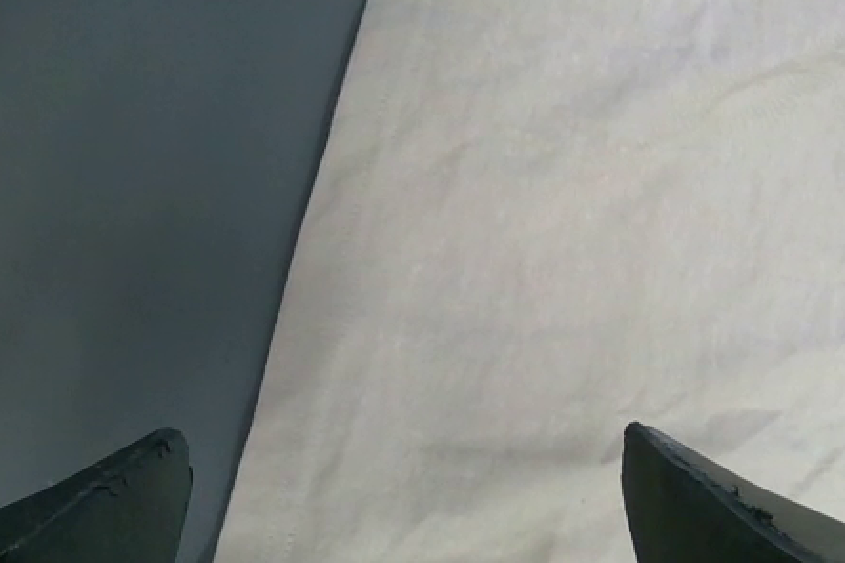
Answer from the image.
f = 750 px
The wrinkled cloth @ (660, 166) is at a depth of two hundred seventy-five millimetres.
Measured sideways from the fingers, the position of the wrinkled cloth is ninety-five millimetres right.
